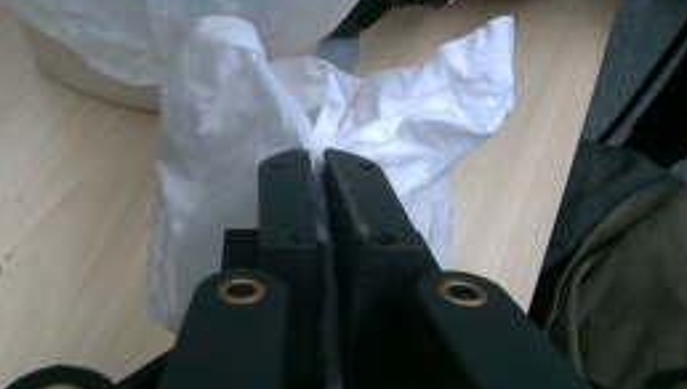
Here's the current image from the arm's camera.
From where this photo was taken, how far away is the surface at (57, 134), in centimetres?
~31.8 centimetres
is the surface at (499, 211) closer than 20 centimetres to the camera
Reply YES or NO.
NO
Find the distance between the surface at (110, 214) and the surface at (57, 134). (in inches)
~2.4 inches
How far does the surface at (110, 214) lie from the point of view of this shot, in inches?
~12.1 inches
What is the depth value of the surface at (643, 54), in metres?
~1.432 metres
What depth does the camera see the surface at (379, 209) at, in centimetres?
~8.9 centimetres
